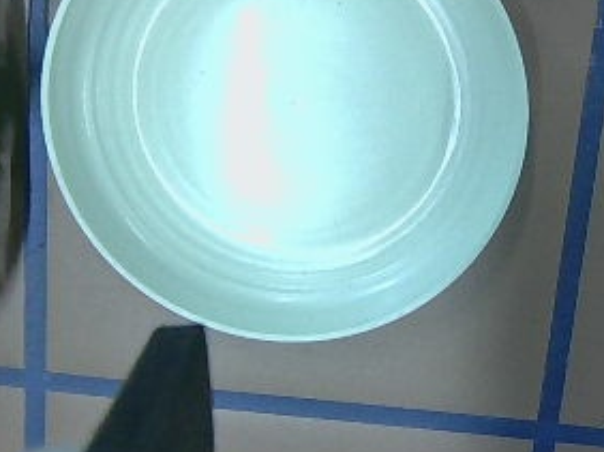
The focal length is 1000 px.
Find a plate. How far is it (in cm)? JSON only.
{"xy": [283, 95], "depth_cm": 42.3}
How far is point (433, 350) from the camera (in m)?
0.46
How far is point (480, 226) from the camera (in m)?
0.42
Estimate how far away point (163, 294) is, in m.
0.42
